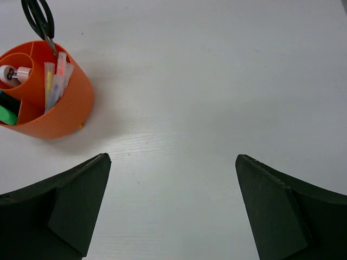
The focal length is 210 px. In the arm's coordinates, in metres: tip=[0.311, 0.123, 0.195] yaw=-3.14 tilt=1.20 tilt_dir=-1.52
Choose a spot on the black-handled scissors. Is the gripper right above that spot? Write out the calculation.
Black-handled scissors: pixel (38, 19)
Spot straight below the gripper: (188, 184)
Offset right in the picture ≈ -0.205 m
Offset up in the picture ≈ 0.222 m
Picture right, in the arm's axes = (cos(yaw), sin(yaw)) = (cos(-3.14), sin(-3.14)) = (-1.000, -0.002)
Picture up, in the arm's axes = (-sin(yaw), cos(yaw)) = (0.002, -1.000)
Move = offset right × picture right + offset up × picture up = -0.205 × (-1.000, -0.002) + 0.222 × (0.002, -1.000) = (0.205, -0.222) m
New position = tip + move = (0.311, 0.123) + (0.205, -0.222) = (0.516, -0.099) m
Distance to move = √(0.205² + (-0.222)²) = 0.302 m
Lined up (within 0.02 m)? 0.302 ≥ 0.02, so no
